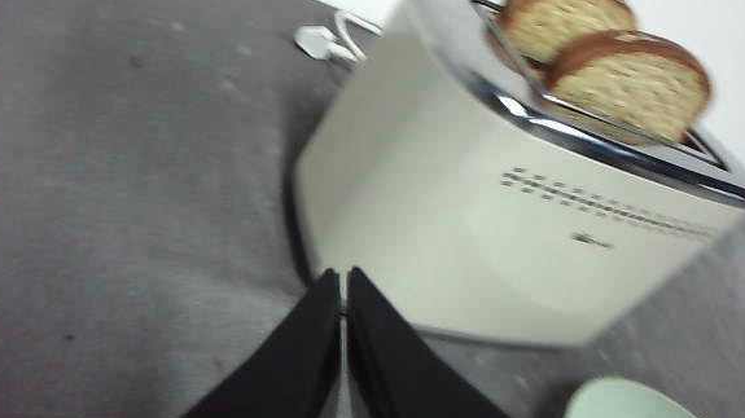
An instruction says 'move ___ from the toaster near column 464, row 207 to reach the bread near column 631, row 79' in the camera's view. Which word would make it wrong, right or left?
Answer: left
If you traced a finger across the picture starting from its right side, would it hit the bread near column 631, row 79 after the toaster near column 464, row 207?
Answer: no
